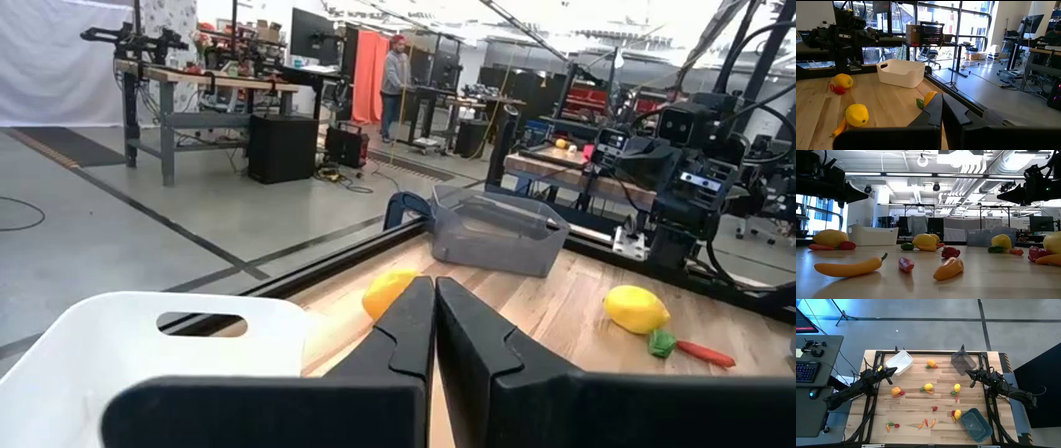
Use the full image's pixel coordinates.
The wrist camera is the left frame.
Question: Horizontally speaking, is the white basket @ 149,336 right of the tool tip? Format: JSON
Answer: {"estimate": false}

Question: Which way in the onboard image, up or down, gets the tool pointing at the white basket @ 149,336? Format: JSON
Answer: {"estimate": "down"}

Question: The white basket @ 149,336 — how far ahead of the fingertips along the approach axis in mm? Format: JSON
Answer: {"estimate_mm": 127}

